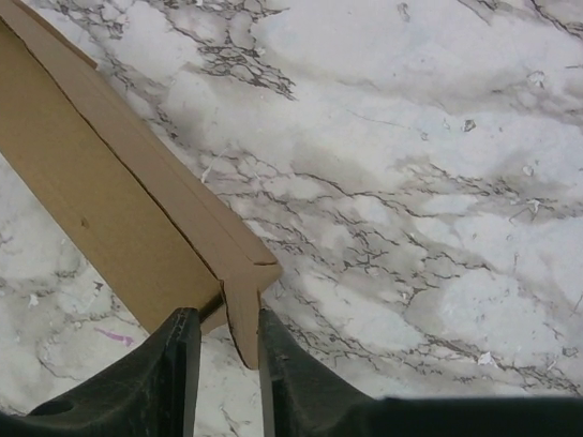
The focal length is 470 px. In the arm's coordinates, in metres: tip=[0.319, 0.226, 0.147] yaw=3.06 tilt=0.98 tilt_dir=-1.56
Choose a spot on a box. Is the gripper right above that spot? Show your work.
Box: at (176, 254)
Where the gripper would land: (269, 313)
Offset right in the picture ~ -0.028 m
Offset up in the picture ~ 0.026 m
Picture right, in the arm's axes = (cos(yaw), sin(yaw)) = (cos(3.06), sin(3.06)) = (-0.997, 0.082)
Picture up, in the arm's axes = (-sin(yaw), cos(yaw)) = (-0.082, -0.997)
Move = offset right * picture right + offset up * picture up = -0.028 * (-0.997, 0.082) + 0.026 * (-0.082, -0.997) = (0.026, -0.028) m
New position = tip + move = (0.319, 0.226) + (0.026, -0.028) = (0.345, 0.198) m
Length of the move = sqrt(0.026**2 + (-0.028)**2) = 0.038 m
Lined up (within 0.02 m)? 0.038 >= 0.02, so no
